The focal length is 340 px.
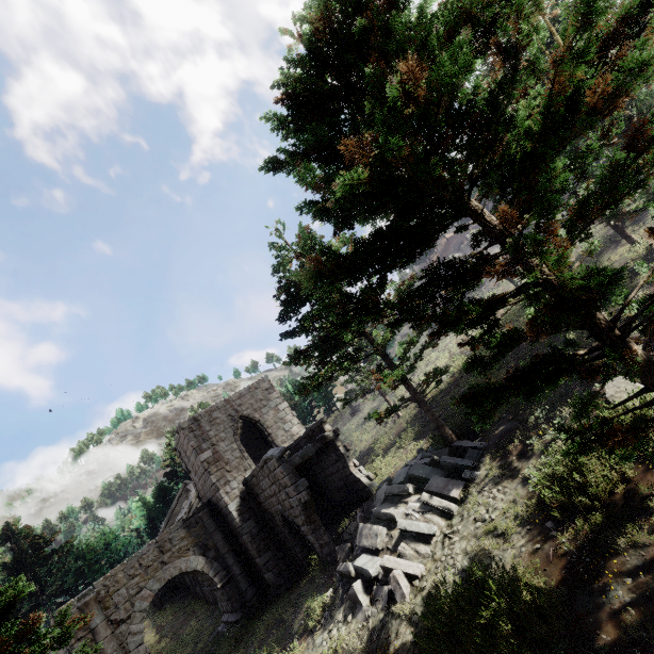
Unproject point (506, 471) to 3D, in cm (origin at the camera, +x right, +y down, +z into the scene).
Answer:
(477, 385, 908)

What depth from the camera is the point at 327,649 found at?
30.8ft

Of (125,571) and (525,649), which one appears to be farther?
(125,571)

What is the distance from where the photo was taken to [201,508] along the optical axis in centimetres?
1914

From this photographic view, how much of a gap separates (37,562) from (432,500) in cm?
4410

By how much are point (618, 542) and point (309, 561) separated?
13694 mm

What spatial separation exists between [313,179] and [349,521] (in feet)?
51.3

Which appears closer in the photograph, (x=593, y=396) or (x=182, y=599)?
(x=593, y=396)

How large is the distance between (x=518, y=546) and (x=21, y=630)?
8962mm

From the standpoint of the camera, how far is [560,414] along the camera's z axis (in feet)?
29.4

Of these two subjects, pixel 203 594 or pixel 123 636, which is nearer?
pixel 123 636

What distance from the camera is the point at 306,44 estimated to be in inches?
204

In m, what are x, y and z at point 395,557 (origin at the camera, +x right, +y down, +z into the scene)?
(1.82, 6.13, 9.09)

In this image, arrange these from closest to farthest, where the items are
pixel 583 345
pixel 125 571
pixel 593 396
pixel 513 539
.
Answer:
pixel 593 396 < pixel 513 539 < pixel 583 345 < pixel 125 571

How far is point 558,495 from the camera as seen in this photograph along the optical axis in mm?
6398

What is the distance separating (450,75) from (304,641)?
15014 millimetres

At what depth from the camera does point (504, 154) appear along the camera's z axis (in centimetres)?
386

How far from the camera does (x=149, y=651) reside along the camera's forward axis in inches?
589

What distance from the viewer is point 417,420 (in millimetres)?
19329

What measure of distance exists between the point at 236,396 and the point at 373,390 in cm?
1019

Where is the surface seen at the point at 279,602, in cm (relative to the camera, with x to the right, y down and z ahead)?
(-215, 1244, 1549)

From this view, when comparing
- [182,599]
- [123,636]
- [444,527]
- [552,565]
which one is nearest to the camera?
[552,565]

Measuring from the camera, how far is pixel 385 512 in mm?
10795
